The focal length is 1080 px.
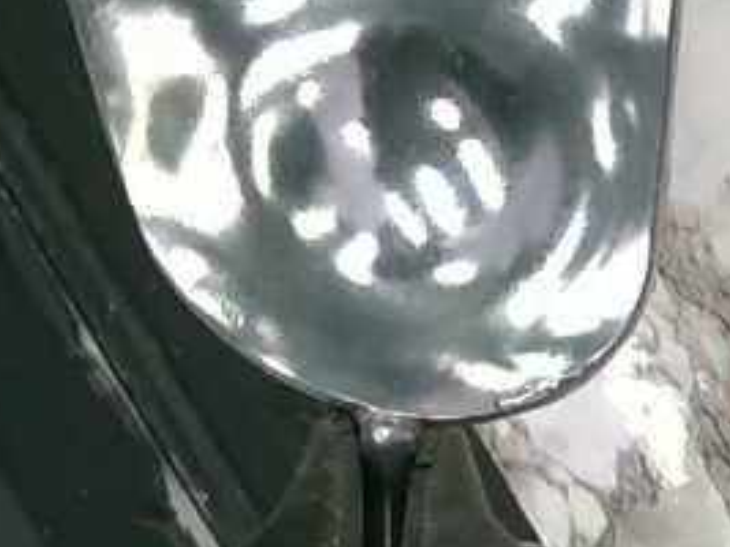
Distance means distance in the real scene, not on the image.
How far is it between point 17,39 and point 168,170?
0.261 metres

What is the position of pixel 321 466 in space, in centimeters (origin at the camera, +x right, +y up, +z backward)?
(-0.5, -2.1, -12.0)

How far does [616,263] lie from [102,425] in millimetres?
281

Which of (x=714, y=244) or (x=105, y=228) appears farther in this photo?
(x=105, y=228)

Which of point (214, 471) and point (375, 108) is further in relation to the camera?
point (214, 471)

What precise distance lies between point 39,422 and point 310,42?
0.954 ft

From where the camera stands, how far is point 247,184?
0.380 feet

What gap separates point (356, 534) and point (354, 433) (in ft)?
0.107

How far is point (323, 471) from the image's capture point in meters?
0.117

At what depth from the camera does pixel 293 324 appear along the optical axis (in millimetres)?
119

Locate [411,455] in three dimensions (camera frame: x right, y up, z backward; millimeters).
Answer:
(5, -21, -123)

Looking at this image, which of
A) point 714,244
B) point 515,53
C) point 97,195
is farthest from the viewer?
point 97,195

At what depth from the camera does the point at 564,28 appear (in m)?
0.106

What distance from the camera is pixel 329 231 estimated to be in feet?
0.383

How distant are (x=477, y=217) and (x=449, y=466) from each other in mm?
28

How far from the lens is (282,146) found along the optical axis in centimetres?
11.5

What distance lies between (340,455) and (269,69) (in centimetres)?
4.4

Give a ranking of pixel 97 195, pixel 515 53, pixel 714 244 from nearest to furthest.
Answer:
1. pixel 515 53
2. pixel 714 244
3. pixel 97 195

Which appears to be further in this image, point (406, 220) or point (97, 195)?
point (97, 195)

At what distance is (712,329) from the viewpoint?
291 mm

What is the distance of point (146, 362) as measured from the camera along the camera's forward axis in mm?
356

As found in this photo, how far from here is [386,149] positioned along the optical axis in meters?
0.114

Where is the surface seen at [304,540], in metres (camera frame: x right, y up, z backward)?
(-0.005, -0.024, -0.097)
